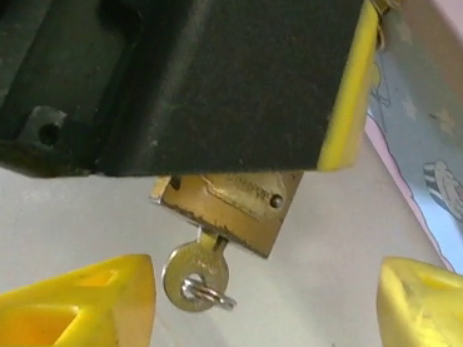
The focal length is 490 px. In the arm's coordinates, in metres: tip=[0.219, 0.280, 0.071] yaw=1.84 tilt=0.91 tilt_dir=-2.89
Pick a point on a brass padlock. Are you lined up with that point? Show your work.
Brass padlock: at (232, 202)
Spot straight below the gripper: (261, 300)
Gap right in the image ≈ -0.007 m
Gap up in the image ≈ 0.015 m
Image right, in the arm's axes = (cos(yaw), sin(yaw)) = (cos(1.84), sin(1.84)) = (-0.266, 0.964)
Image up, in the arm's axes = (-sin(yaw), cos(yaw)) = (-0.964, -0.266)
Move = gap right × image right + gap up × image up = -0.007 × (-0.266, 0.964) + 0.015 × (-0.964, -0.266) = (-0.013, -0.011) m
Target = tip + move = (0.219, 0.280) + (-0.013, -0.011) = (0.206, 0.269) m
Length of the move = √((-0.013)² + (-0.011)²) = 0.017 m
Lined up (within 0.02 m)? 0.017 < 0.02, so yes
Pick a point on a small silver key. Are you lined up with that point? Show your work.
Small silver key: at (195, 277)
Spot straight below the gripper: (261, 300)
Gap right in the image ≈ -0.014 m
Gap up in the image ≈ 0.001 m
Image right, in the arm's axes = (cos(yaw), sin(yaw)) = (cos(1.84), sin(1.84)) = (-0.266, 0.964)
Image up, in the arm's axes = (-sin(yaw), cos(yaw)) = (-0.964, -0.266)
Move = gap right × image right + gap up × image up = -0.014 × (-0.266, 0.964) + 0.001 × (-0.964, -0.266) = (0.003, -0.014) m
Target = tip + move = (0.219, 0.280) + (0.003, -0.014) = (0.222, 0.266) m
Length of the move = √(0.003² + (-0.014)²) = 0.014 m
Lined up (within 0.02 m)? 0.014 < 0.02, so yes
